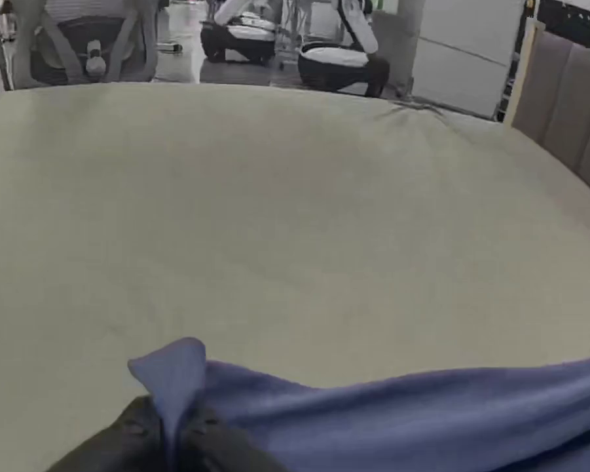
- does point (169, 227) exceed 80 cm in distance from the camera
Return a boolean.
- False
- Determine the distance from point (138, 287) to point (107, 196).
- 16.3 cm
- Less than 200 cm between the lens and point (411, 10)? Return a boolean.
- False
- Based on this photo, what's the distance between point (411, 10) and point (413, 99)?
- 75.3 cm
- For this image, determine the depth of point (107, 196).
- 40.6 cm
- Compute the depth of point (413, 99) in camera coordinates.
- 305.9 cm
- Could you estimate how far point (463, 68) is from the camera?
- 289.2 cm
- Could you check if point (298, 328) is closer to the camera than 60 cm? Return a boolean.
- True
